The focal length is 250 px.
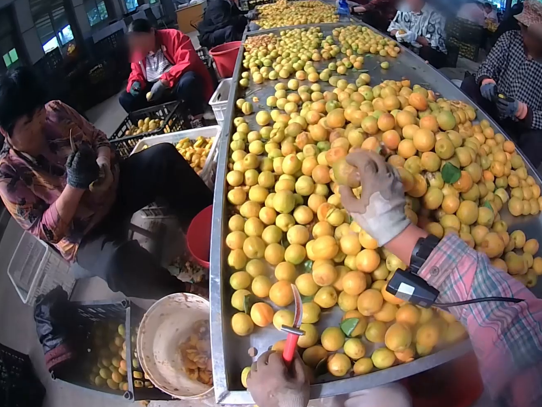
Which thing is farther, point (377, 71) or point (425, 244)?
point (377, 71)

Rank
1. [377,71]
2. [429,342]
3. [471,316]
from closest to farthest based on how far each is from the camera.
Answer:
[471,316], [429,342], [377,71]

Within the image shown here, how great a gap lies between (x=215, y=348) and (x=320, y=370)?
199 millimetres

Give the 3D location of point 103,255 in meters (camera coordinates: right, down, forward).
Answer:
(-0.432, 0.127, 0.536)

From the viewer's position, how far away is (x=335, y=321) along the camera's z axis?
448 mm

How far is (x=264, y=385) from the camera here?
0.31 metres

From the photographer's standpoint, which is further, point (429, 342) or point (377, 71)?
point (377, 71)

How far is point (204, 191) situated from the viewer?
1009 millimetres

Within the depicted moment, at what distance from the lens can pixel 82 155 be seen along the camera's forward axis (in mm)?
493

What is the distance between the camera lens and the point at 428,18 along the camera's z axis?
1.16m

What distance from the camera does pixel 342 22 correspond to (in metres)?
1.75

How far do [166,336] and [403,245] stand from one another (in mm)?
724

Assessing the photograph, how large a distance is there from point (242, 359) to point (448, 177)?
57.2cm

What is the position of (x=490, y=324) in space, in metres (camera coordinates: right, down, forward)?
(0.255, 0.145, 0.187)

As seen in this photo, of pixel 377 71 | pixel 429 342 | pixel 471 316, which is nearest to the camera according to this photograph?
pixel 471 316

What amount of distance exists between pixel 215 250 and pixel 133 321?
0.44 metres

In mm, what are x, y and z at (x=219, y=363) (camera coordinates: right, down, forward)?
(-100, 282, 380)

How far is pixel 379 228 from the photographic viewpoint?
0.32 metres

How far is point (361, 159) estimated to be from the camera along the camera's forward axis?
33.0 centimetres

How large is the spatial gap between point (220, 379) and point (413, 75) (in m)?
1.52

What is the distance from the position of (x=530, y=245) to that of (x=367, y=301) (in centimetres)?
50.5

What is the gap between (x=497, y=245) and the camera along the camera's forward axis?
0.35 m
